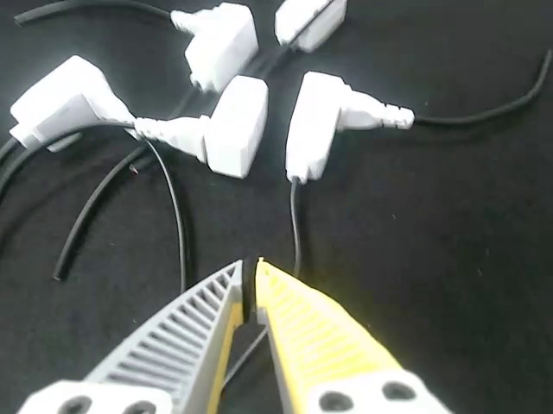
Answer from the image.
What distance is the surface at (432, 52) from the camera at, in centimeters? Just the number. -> 25
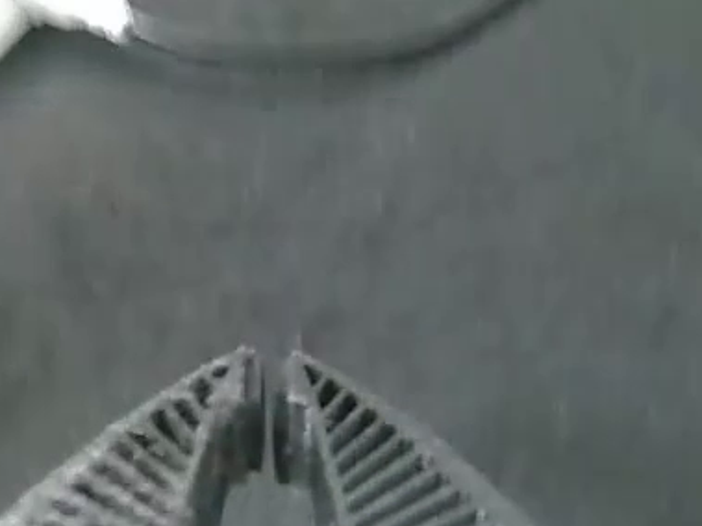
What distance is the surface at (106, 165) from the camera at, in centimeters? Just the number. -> 22
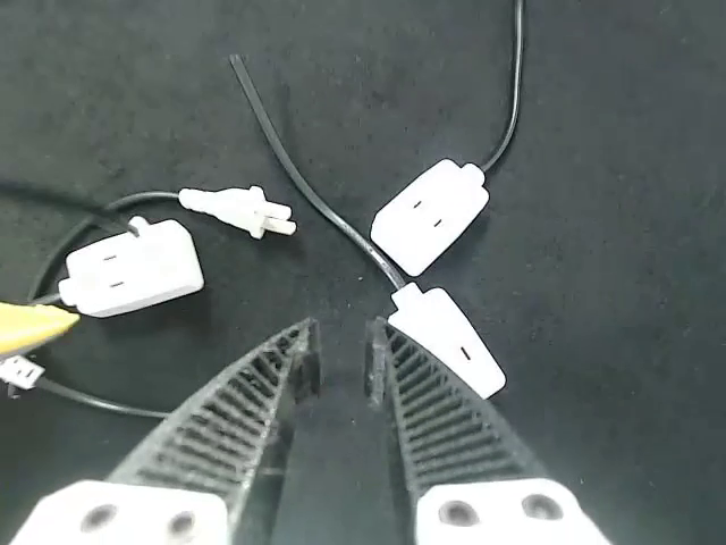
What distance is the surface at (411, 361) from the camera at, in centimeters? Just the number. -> 11
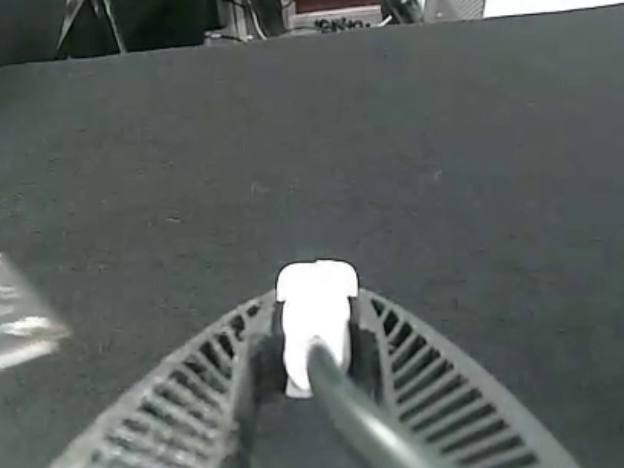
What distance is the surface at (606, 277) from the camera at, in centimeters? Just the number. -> 32
